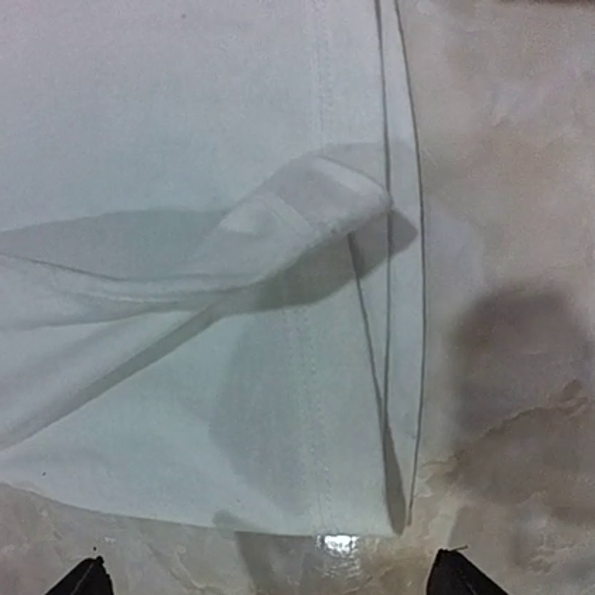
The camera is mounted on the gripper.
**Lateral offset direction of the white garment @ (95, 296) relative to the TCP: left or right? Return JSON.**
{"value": "left"}

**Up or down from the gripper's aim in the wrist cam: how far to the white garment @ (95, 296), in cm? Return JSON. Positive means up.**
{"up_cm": 3.4}

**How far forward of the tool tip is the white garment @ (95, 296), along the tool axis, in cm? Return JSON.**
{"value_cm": 8.6}

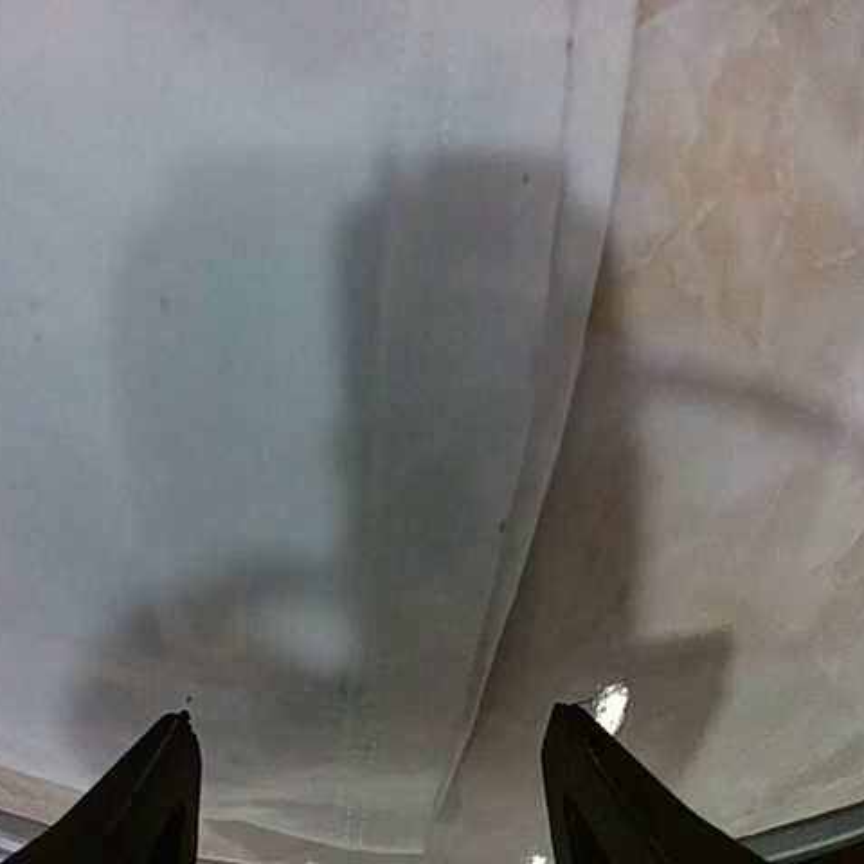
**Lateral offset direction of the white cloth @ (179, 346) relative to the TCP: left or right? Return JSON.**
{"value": "left"}

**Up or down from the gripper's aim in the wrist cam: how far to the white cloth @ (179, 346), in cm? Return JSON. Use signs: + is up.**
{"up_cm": 6.3}

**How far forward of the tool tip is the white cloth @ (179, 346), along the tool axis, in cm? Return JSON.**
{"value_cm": 1.8}

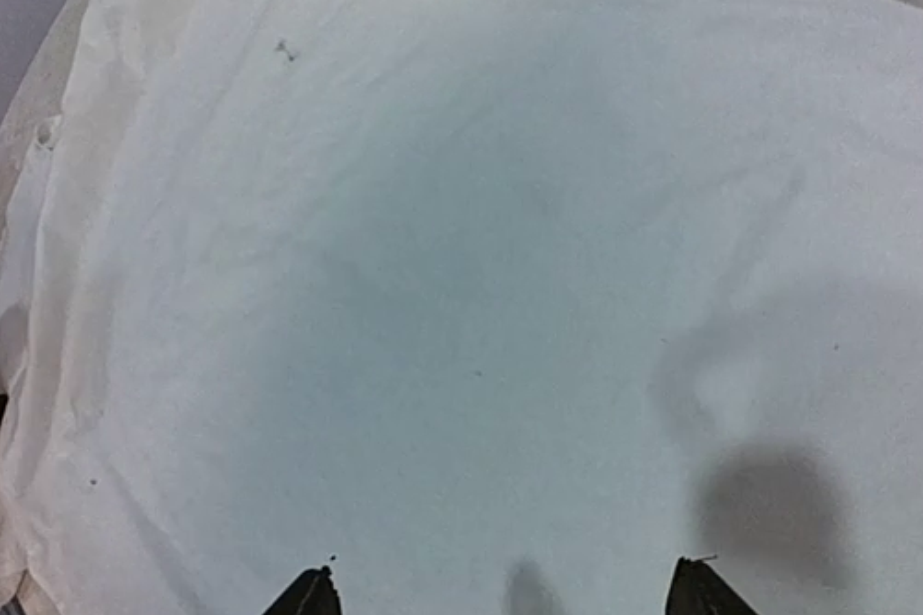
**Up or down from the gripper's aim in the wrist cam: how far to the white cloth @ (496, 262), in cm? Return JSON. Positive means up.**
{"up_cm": 0.7}

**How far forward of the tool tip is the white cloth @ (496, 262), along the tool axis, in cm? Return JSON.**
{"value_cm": 12.4}

